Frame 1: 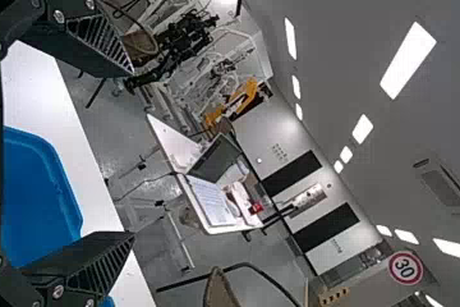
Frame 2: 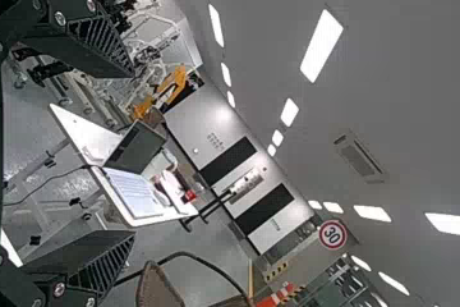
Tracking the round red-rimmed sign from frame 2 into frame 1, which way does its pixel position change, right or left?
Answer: Right.
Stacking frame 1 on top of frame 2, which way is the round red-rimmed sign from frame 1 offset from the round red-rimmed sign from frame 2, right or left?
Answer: Right.
